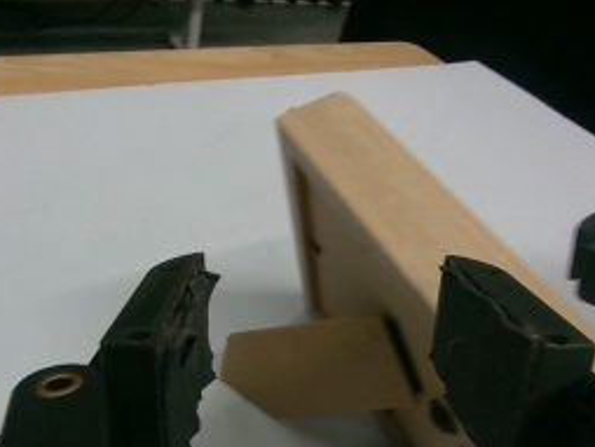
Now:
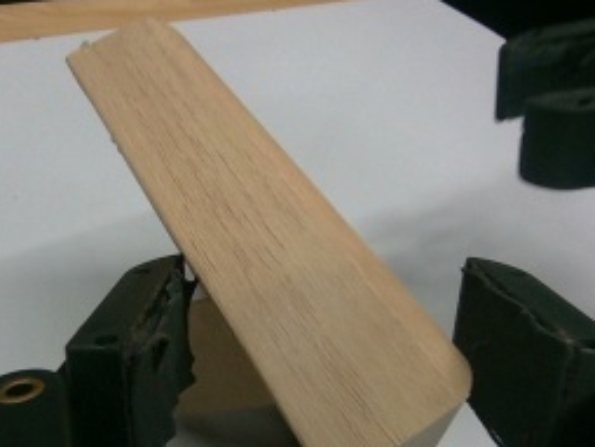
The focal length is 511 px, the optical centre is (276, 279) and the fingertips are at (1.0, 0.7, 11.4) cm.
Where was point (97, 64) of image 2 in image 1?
[304, 126]
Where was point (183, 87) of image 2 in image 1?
[380, 150]
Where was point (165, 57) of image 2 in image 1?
[360, 125]
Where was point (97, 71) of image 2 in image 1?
[305, 132]
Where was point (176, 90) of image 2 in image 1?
[375, 151]
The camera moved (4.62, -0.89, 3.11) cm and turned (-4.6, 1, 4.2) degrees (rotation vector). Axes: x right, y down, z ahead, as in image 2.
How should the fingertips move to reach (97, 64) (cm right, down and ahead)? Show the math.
Match in image 1: (304, 126)
Lens distortion: small
Without the rotation = (304, 126) rotated by (4.6, -1, -4.2) degrees = (283, 79)
Parallax in x = 283 - 97 = 186 px
Pixels from centre = 283 - 276 = 7 px
Depth = (focal length * move right - pixels from centre * move ahead) / parallax = (511 * 4.62 - 7 * 3.11) / 186 = (2360.82 - 21.77) / 186 = 2339.05 / 186 = 12.6 cm
Right of the camera = (x - centre x) * depth / focal length = (97 - 276) * 12.6 / 511 = -4.4 cm
Down from the camera = (y - centre y) * depth / focal length = (64 - 279) * 12.6 / 511 = -5.3 cm
Offset = (right, down, depth) - fingertips = (-4.4, -5.3, 12.6) - (1.0, 0.7, 11.4) = (-5.4, -6.0, 1.2) cm
Between the fingers? no
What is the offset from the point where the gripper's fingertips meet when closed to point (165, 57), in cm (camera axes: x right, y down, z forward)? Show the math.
Match in image 1: (360, 125)
Lens distortion: small
Without the rotation = (360, 125) rotated by (4.6, -1, -4.2) degrees = (340, 74)
Parallax in x = 340 - 165 = 175 px
Pixels from centre = 340 - 276 = 64 px
Depth = (focal length * move right - pixels from centre * move ahead) / parallax = (511 * 4.62 - 64 * 3.11) / 175 = (2360.82 - 199.04) / 175 = 2161.78 / 175 = 12.4 cm
Right of the camera = (x - centre x) * depth / focal length = (165 - 276) * 12.4 / 511 = -2.7 cm
Down from the camera = (y - centre y) * depth / focal length = (57 - 279) * 12.4 / 511 = -5.4 cm
Offset = (right, down, depth) - fingertips = (-2.7, -5.4, 12.4) - (1.0, 0.7, 11.4) = (-3.7, -6.1, 1.0) cm
Between the fingers? no
